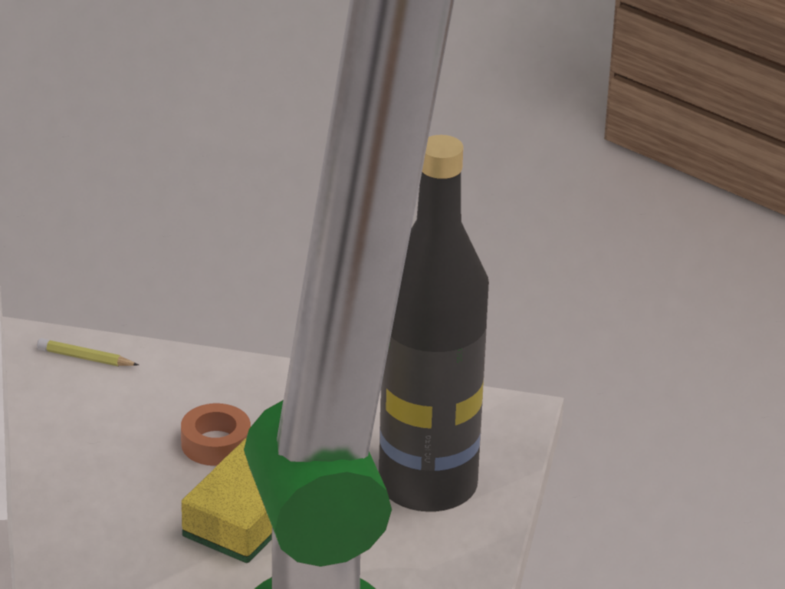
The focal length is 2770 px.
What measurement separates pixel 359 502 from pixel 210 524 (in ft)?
0.750

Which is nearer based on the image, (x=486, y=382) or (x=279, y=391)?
(x=279, y=391)

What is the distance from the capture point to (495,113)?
3775 millimetres

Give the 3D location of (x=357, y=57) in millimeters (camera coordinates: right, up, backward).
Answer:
(-21, 142, -1658)

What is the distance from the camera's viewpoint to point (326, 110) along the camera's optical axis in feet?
12.367

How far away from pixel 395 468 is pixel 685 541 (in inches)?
41.55

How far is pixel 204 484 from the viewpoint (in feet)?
6.692

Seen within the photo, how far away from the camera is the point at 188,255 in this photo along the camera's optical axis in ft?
11.429

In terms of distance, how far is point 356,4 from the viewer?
1.647 metres

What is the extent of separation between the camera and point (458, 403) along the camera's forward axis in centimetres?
202.1

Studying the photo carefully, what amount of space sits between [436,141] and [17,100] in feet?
6.301

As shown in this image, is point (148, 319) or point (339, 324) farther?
point (148, 319)

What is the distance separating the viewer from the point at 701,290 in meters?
3.448

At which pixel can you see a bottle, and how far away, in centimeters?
[435,350], 198.7 centimeters

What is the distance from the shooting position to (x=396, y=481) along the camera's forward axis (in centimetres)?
206.9

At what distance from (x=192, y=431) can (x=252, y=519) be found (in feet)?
0.436

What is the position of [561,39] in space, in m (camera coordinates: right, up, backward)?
(0.241, 0.363, -3.940)

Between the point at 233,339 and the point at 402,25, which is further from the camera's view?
the point at 233,339
